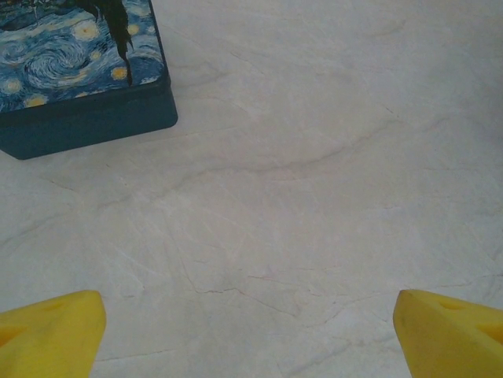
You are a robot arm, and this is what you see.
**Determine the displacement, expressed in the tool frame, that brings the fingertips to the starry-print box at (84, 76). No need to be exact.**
13 cm to the left, 5 cm up and 20 cm forward.

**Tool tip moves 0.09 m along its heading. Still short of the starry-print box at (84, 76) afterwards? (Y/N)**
Y.

